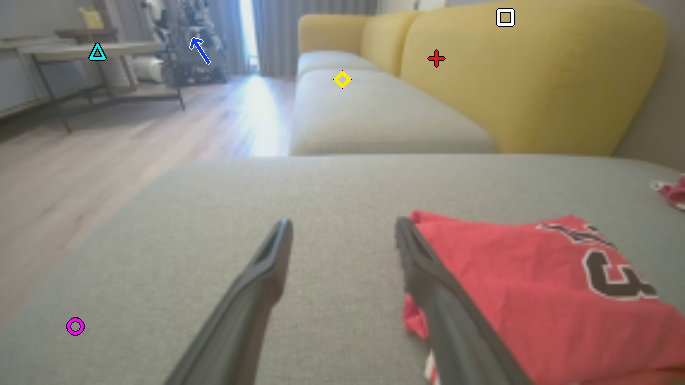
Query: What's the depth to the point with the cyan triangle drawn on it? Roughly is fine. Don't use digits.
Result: Fifty-six inches
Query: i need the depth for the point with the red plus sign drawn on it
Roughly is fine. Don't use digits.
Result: Forty-three inches
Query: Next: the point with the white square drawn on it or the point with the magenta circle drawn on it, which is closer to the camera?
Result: The point with the magenta circle drawn on it
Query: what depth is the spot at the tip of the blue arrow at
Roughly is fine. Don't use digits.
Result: One hundred nine inches
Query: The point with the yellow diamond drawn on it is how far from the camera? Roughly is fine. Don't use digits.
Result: Forty-seven inches
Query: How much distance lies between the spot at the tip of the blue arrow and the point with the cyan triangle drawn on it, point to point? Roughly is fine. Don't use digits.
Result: Sixty-four inches
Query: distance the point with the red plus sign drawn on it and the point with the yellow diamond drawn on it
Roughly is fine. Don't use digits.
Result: Sixteen inches
